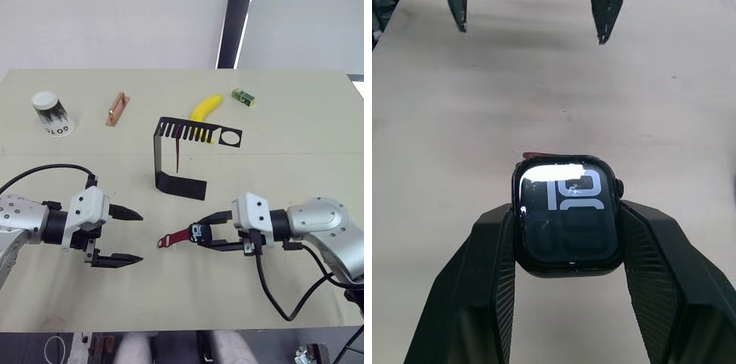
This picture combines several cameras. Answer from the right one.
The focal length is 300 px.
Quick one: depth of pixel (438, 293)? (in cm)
6.0 centimetres
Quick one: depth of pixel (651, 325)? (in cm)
7.5 centimetres
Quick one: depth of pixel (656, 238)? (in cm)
7.2 centimetres
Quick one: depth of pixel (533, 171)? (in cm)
9.6 centimetres
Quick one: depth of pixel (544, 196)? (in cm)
9.2 centimetres
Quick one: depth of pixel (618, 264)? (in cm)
8.8 centimetres
